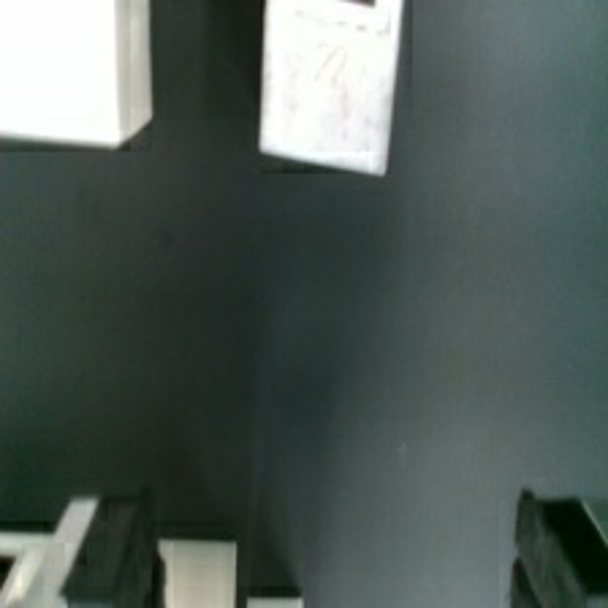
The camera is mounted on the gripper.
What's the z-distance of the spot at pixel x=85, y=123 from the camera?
94 millimetres
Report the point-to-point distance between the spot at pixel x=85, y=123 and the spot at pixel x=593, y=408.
172 millimetres
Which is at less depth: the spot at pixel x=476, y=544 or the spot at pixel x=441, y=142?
the spot at pixel x=441, y=142
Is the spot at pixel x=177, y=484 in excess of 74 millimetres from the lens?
yep
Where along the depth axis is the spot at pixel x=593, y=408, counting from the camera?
158 millimetres
